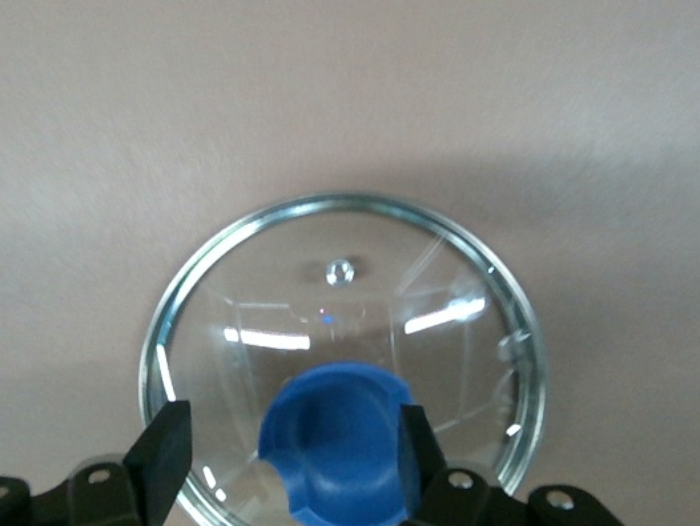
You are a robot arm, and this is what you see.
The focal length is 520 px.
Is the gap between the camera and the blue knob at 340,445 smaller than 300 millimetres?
yes

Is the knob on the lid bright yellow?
No, it's blue.

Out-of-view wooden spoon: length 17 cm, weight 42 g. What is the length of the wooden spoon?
17 cm

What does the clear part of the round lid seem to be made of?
It seems to be made of glass.

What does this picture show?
A round, clear lid with a blue knob lies on a plain greyish-beige surface, with two black gripper fingers at the bottom of the view.

